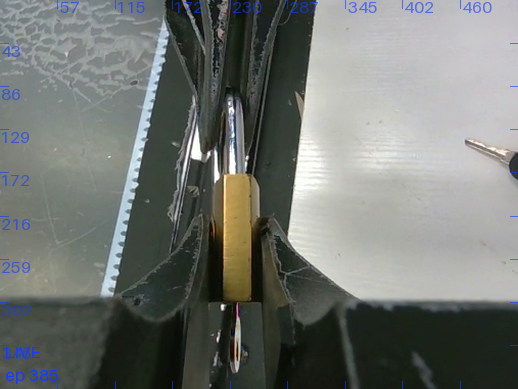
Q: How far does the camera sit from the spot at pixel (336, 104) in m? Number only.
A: 0.359
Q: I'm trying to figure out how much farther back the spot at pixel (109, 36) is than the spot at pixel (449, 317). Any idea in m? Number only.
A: 0.419
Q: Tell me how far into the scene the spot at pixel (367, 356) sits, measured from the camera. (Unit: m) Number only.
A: 0.033
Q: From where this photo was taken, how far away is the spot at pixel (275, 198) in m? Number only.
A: 0.360
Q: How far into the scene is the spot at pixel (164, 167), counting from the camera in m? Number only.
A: 0.390
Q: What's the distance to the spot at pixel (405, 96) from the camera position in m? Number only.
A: 0.343
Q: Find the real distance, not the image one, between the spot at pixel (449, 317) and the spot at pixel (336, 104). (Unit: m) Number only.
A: 0.341
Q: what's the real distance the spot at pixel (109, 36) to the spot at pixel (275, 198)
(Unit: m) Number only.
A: 0.285
